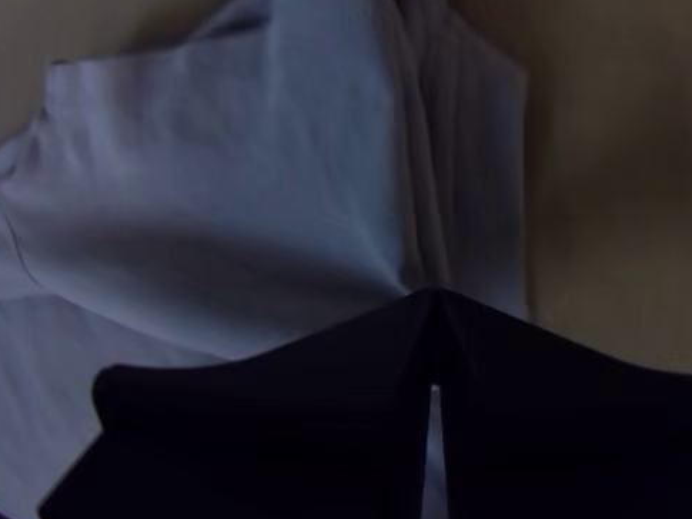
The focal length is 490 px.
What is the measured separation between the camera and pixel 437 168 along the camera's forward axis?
0.115 metres

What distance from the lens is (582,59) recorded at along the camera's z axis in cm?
11.6

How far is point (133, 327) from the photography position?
159mm

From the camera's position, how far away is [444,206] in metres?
0.116

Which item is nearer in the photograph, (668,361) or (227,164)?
(668,361)

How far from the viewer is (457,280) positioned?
4.63 inches

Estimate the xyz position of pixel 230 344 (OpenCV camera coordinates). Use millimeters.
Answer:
(-35, 26, 142)

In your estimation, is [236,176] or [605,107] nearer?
[605,107]

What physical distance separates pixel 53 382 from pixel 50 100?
0.139 meters

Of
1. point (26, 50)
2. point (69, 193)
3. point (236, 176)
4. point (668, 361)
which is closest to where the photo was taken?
point (668, 361)

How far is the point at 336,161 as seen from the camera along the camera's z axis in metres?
0.122

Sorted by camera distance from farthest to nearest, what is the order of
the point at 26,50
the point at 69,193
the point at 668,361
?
1. the point at 26,50
2. the point at 69,193
3. the point at 668,361

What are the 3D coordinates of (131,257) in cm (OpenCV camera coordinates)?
(-7.3, 0.2, 15.6)

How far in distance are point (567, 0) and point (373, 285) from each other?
0.099m

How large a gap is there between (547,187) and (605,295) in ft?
0.111

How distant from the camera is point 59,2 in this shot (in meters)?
0.227

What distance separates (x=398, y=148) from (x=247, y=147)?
4.6 cm

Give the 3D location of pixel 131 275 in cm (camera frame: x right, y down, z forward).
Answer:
(-7.3, 0.8, 15.5)

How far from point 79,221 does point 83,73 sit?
0.176 feet

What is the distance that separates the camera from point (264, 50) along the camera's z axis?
0.127 meters

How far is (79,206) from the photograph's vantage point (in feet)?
0.540

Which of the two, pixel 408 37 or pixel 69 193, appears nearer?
pixel 408 37

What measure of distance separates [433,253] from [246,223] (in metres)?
0.055
